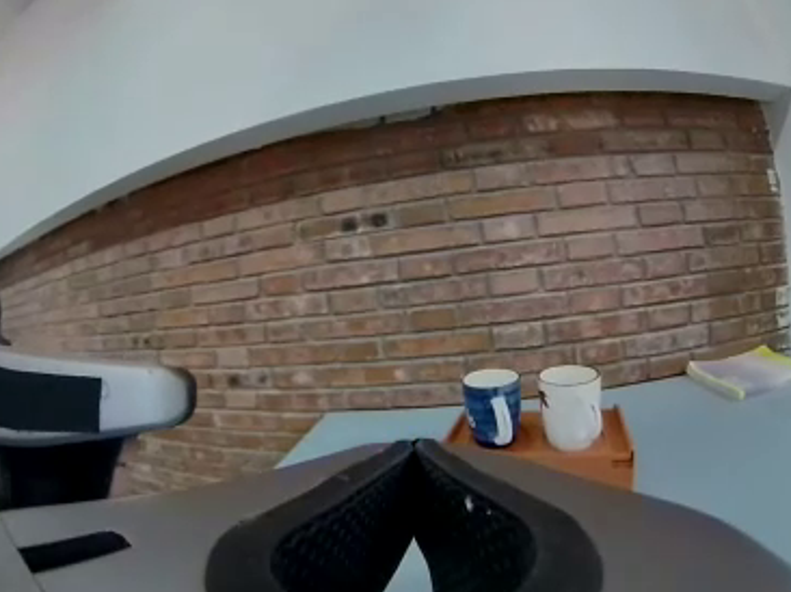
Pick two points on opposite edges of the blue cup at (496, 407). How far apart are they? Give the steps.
Actual size ≈ 6.7 cm
Endpoints: (465, 407), (519, 407)
Apparent size = 519 - 465 = 54 px
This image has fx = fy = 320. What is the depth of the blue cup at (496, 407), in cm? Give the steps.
Depth = focal length × actual size / apparent size = 320 × 6.7 / 54 = 39.7 cm
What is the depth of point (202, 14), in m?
0.616
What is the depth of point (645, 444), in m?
0.413
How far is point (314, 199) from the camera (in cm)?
73.6
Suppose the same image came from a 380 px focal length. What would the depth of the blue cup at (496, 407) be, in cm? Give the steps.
Depth = focal length × actual size / apparent size = 380 × 6.7 / 54 = 47.1 cm
